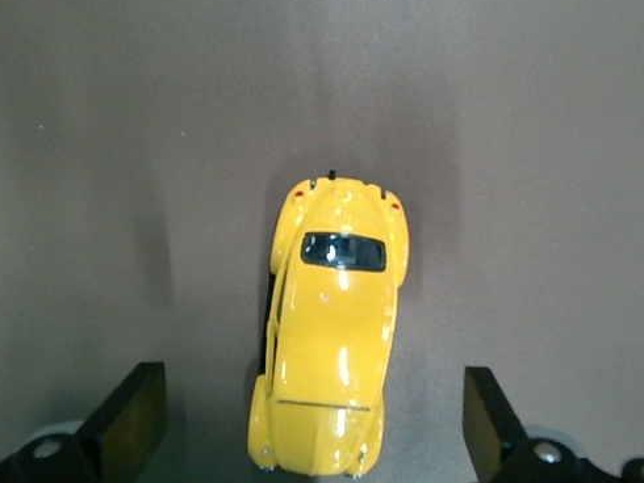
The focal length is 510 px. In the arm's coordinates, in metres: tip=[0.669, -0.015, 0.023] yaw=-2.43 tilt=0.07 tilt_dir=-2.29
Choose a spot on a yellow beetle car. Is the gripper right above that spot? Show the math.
Yellow beetle car: pixel (339, 250)
Going straight down, the gripper lands at: (319, 377)
Error right in the picture ≈ 0.008 m
Error up in the picture ≈ 0.042 m
Picture right, in the arm's axes = (cos(yaw), sin(yaw)) = (cos(-2.43), sin(-2.43)) = (-0.757, -0.653)
Picture up, in the arm's axes = (-sin(yaw), cos(yaw)) = (0.653, -0.757)
Move = error right × picture right + error up × picture up = 0.008 × (-0.757, -0.653) + 0.042 × (0.653, -0.757) = (0.021, -0.037) m
New position = tip + move = (0.669, -0.015) + (0.021, -0.037) = (0.690, -0.052) m
Distance to move = √(0.021² + (-0.037)²) = 0.043 m
Lined up (within 0.02 m)? 0.043 ≥ 0.02, so no
